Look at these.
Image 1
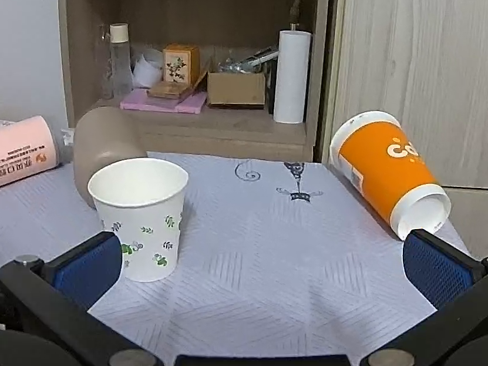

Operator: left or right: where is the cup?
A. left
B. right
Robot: A.
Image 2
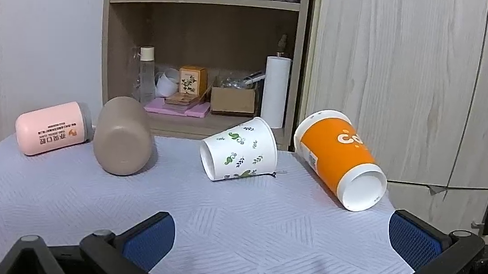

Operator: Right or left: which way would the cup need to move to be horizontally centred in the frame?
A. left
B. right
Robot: A.
